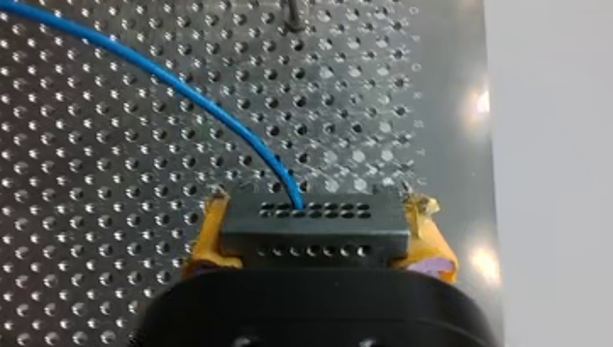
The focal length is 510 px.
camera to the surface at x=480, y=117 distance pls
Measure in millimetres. about 355 millimetres
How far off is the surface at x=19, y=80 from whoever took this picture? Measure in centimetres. about 36.9 centimetres
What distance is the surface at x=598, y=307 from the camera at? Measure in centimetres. about 34.5 centimetres
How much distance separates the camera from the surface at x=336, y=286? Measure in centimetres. about 8.2 centimetres
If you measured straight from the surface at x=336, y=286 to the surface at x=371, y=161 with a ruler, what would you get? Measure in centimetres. about 27.7 centimetres
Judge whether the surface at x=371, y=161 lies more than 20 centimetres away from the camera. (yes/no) yes
